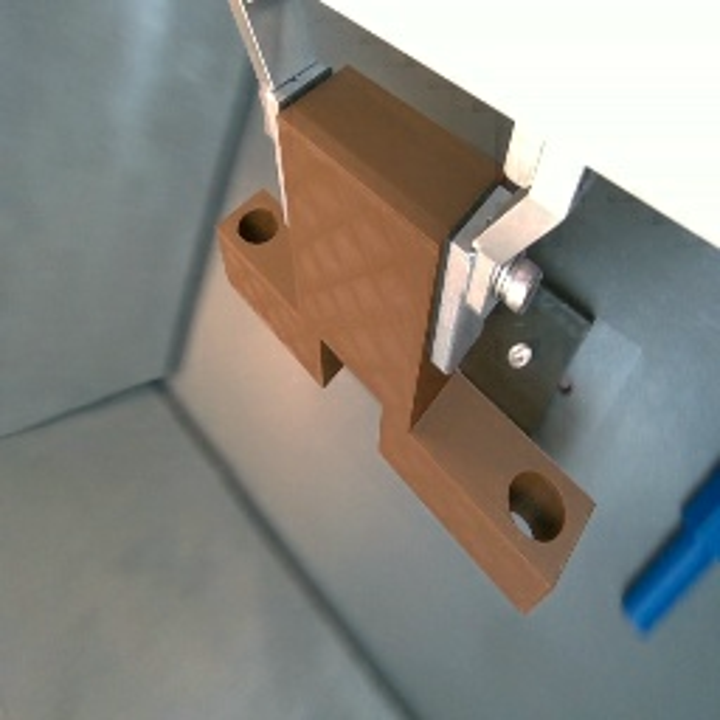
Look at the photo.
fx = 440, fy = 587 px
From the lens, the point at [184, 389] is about 39.8 cm away.
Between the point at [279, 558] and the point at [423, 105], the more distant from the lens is the point at [279, 558].
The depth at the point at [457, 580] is 27.9 cm.
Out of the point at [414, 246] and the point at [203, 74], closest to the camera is the point at [414, 246].
